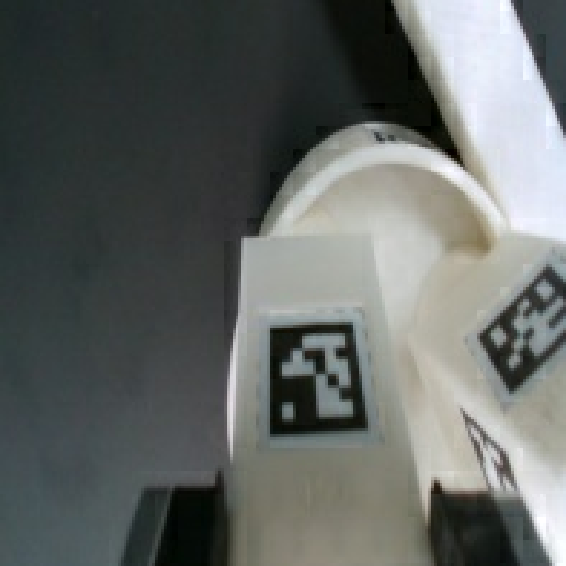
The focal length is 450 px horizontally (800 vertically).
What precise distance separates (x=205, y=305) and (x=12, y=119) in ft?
0.25

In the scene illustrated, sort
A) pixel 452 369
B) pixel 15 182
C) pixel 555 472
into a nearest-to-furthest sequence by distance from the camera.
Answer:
1. pixel 555 472
2. pixel 452 369
3. pixel 15 182

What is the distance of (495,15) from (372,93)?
44 millimetres

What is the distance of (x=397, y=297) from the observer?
16.5cm

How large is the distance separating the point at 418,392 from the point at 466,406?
44mm

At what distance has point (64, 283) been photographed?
0.18 m

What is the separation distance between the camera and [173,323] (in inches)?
6.96

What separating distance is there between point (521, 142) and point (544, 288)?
30 millimetres

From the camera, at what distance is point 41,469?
191 mm

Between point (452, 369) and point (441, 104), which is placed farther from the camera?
point (441, 104)

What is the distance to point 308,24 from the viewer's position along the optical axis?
0.15 m

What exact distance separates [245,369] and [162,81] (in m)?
0.10

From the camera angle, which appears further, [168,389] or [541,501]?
[168,389]

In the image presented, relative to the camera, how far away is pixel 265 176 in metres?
0.17

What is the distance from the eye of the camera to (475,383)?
112 millimetres

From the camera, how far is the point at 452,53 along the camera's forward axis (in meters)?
0.13

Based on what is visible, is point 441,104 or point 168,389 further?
point 168,389

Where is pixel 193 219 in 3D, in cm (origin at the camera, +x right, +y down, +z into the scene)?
(-3.3, -1.3, 16.9)

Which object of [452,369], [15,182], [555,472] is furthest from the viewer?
[15,182]

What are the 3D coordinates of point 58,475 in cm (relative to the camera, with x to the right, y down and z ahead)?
(-9.2, 4.5, 19.1)

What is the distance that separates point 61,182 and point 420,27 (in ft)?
0.42

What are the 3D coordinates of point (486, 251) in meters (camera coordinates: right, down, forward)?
(0.065, -0.006, 0.143)

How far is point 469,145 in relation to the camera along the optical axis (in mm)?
136
